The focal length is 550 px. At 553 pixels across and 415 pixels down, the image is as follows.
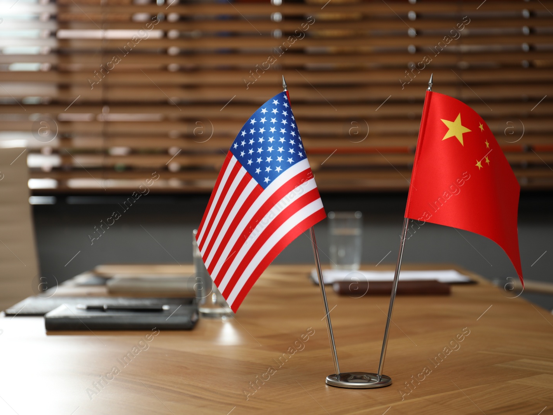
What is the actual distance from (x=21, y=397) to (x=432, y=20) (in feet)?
8.20

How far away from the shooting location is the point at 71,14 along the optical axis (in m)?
2.59

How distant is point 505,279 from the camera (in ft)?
8.08

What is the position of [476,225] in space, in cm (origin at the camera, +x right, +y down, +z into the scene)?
(24, 2, 66)

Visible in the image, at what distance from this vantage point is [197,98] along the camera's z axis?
2.61 meters

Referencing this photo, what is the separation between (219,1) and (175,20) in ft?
0.76

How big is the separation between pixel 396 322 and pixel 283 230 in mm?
444

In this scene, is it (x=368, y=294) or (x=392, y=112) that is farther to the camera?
(x=392, y=112)

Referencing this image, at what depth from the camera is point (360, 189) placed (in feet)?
8.58

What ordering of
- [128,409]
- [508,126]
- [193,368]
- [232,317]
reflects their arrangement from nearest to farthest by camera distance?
[128,409] < [193,368] < [232,317] < [508,126]

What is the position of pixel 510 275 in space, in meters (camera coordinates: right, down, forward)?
(1.12, 0.32, 2.62)

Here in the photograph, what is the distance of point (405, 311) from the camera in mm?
1121

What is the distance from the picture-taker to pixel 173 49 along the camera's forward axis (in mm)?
2659

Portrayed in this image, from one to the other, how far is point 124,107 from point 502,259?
1939 mm

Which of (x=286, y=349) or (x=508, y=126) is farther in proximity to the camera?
(x=508, y=126)

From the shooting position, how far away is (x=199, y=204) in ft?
8.62

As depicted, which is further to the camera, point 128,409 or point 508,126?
point 508,126

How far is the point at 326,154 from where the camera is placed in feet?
8.58

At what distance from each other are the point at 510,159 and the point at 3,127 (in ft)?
7.83

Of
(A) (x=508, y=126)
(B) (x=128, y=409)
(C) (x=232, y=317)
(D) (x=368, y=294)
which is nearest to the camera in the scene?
(B) (x=128, y=409)

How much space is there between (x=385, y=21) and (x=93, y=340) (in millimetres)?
2212

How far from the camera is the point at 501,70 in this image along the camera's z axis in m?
2.62

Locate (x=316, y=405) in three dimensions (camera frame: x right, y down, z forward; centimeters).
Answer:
(4, 21, 59)
